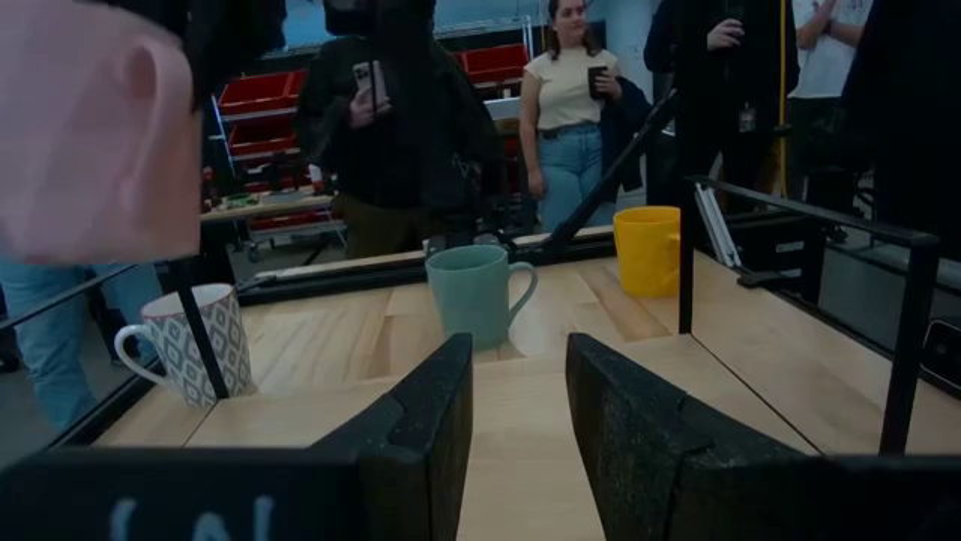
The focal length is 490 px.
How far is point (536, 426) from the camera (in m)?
0.321
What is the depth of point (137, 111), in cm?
21.2
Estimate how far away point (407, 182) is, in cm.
114.1
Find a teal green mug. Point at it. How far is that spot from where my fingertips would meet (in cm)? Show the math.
Where the fingertips would meet: pixel (529, 359), depth ≈ 11.0 cm
Teal green mug: pixel (478, 283), depth ≈ 50.9 cm
Forward = object depth - fingertip depth = 50.9 - 11.0 = 39.9 cm
Right of the fingertips ≈ -1.7 cm
Down from the fingertips ≈ -1.0 cm
Straight-line distance = √(forward² + right² + down²) = √(39.9² + (-1.7)² + (-1.0)²) = 39.9 cm
